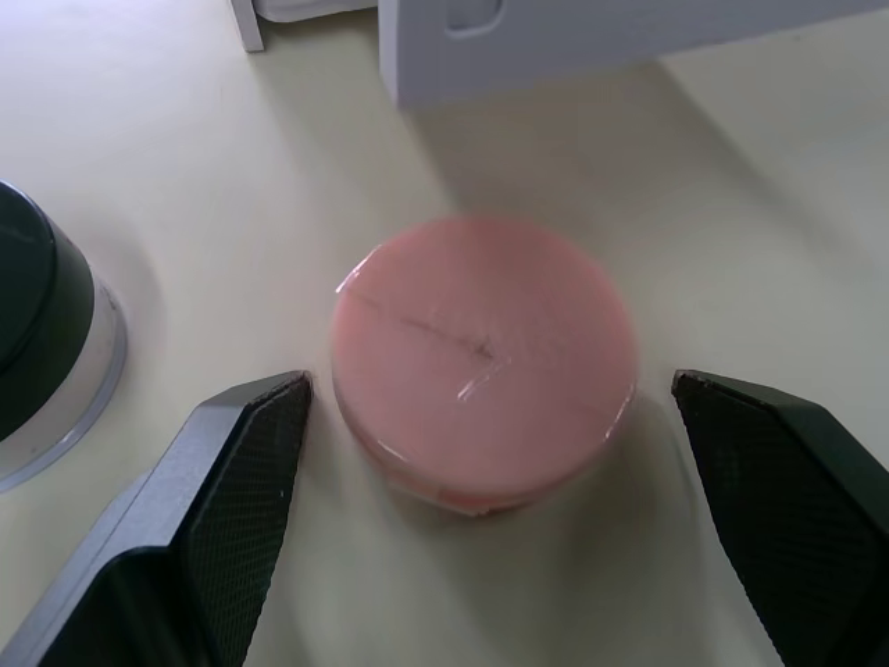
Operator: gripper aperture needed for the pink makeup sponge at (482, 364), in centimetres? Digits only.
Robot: 4.7
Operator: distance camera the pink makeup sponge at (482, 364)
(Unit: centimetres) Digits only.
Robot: 8.5
